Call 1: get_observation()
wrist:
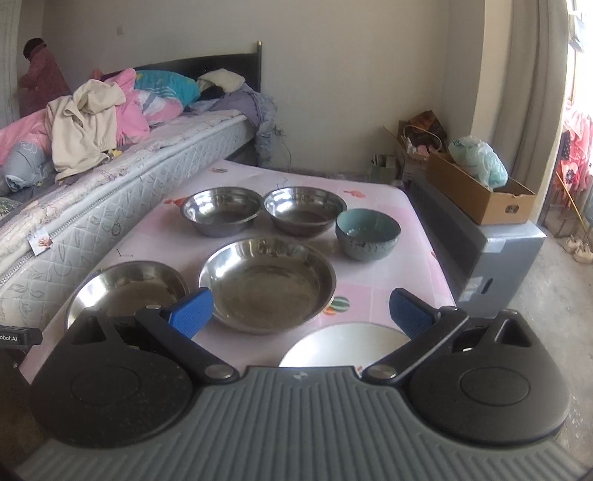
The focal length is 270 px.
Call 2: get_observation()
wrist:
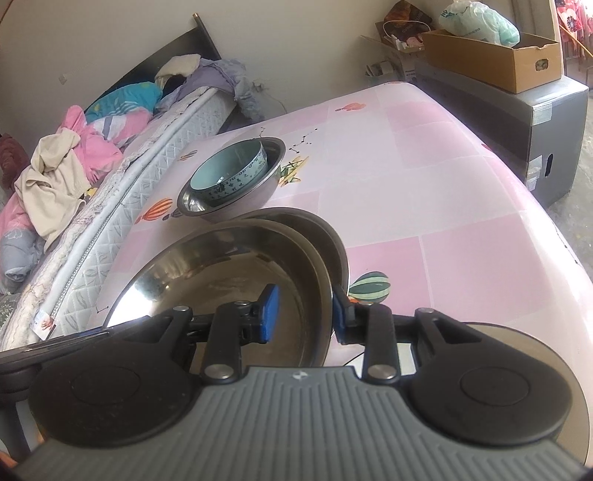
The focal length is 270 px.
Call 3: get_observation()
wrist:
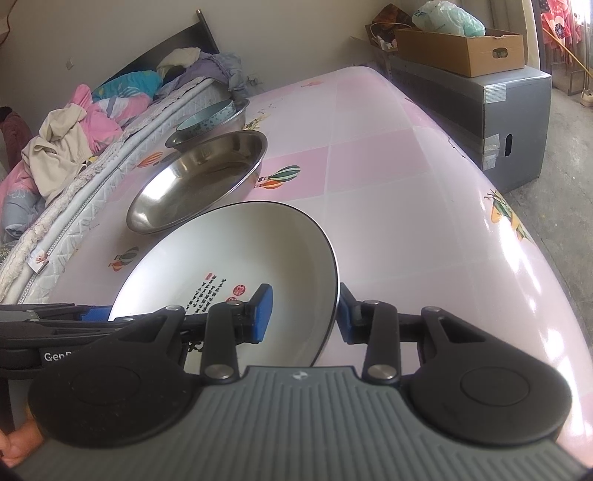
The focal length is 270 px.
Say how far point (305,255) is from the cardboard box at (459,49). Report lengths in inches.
29.6 inches
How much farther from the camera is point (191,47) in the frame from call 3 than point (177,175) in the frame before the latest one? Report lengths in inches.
39.8 inches
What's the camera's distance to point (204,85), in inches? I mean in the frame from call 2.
52.2 inches
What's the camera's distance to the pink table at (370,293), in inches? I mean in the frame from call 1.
15.9 inches
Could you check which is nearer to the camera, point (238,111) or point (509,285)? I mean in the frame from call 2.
Point (509,285)
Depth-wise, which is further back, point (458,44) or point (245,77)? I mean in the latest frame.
Point (245,77)
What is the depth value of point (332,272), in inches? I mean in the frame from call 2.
8.0 inches
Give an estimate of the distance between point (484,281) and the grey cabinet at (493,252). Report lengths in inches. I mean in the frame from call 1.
4.9 inches
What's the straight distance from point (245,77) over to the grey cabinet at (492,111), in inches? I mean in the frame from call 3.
62.5 inches
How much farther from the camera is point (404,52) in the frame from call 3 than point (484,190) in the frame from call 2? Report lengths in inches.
22.3 inches
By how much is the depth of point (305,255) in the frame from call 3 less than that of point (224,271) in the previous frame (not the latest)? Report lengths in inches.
1.3 inches
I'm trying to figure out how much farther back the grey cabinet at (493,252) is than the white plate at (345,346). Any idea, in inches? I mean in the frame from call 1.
15.2 inches
